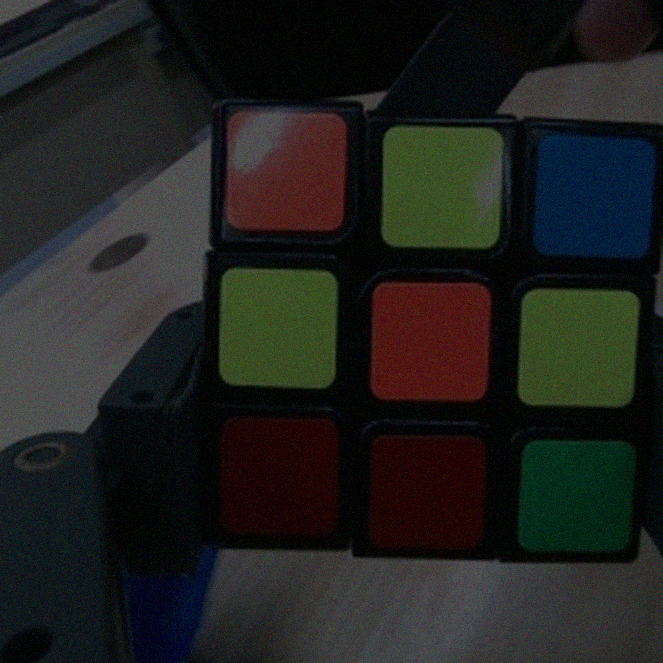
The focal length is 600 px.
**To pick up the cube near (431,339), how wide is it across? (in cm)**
about 1.6 centimetres

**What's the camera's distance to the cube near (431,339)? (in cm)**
about 7.9 centimetres

